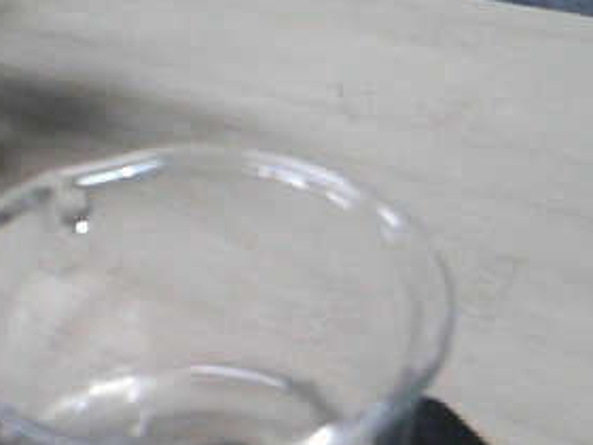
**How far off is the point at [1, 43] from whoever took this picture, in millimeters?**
Its depth is about 286 mm.

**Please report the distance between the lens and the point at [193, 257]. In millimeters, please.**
The camera is 132 mm from the point at [193, 257].

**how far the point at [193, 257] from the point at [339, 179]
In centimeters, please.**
Estimated: 9.3 cm.

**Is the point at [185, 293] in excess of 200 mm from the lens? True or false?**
False.

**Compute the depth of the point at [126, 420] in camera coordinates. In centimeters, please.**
Estimated at 14.6 cm.

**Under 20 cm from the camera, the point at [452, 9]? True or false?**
False.

